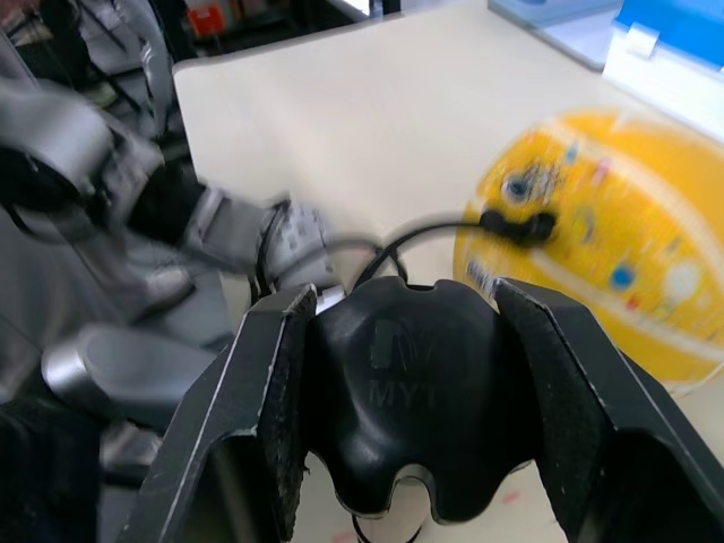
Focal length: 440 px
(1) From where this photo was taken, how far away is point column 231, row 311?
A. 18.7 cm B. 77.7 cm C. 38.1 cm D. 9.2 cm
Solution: C
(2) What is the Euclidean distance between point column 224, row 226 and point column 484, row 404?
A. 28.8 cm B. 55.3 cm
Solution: A
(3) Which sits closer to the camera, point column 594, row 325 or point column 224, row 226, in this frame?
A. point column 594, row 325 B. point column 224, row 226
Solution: A
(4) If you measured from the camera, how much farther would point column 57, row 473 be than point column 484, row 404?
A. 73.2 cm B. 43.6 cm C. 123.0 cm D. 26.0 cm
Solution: D
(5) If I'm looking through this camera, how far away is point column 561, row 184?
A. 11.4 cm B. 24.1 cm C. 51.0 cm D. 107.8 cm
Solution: B
